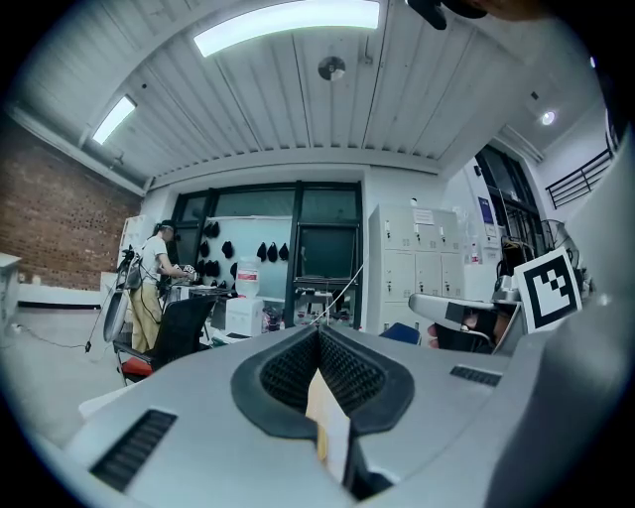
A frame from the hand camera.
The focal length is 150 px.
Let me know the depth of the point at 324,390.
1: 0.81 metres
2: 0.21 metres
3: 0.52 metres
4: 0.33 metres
3
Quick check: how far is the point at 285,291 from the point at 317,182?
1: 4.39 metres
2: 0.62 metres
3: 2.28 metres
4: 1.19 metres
3
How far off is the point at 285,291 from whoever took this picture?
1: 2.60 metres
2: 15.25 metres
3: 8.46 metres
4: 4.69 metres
1
